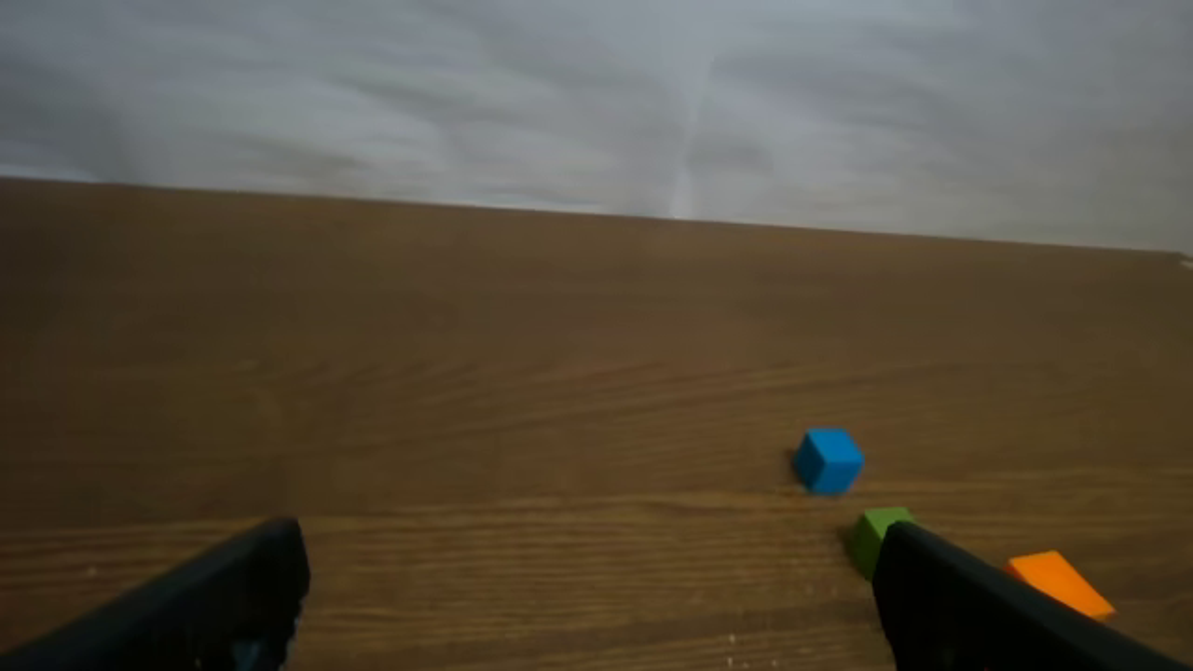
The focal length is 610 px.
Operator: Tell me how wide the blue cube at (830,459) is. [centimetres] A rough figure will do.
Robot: Roughly 4 centimetres
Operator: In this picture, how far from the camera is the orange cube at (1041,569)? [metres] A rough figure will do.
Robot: Roughly 0.30 metres
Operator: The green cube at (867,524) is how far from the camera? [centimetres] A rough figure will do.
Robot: Roughly 31 centimetres
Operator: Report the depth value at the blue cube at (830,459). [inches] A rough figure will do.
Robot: Roughly 14 inches
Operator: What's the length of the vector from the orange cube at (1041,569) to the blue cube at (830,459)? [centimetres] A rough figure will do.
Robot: Roughly 11 centimetres
